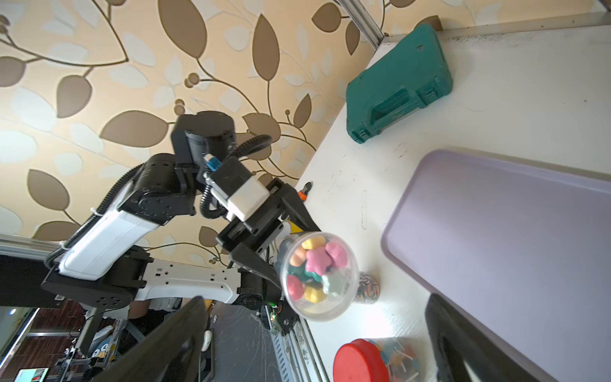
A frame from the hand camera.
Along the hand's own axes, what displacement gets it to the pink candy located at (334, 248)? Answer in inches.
It's 0.7 inches right, 1.3 inches down and 2.9 inches forward in the gripper's frame.
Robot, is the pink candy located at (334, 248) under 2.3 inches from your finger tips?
No
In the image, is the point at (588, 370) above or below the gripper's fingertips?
In the image, the point at (588, 370) is below the gripper's fingertips.
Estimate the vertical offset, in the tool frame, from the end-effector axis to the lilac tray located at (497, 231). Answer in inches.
It's 4.0 inches down in the gripper's frame.
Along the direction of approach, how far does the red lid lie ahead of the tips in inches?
Around 3.3 inches forward.
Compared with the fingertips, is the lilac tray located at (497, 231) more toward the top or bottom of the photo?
The lilac tray located at (497, 231) is nearer the top of the photo than the fingertips.
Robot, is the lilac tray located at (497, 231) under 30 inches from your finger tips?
Yes
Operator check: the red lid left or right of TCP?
Should be right.
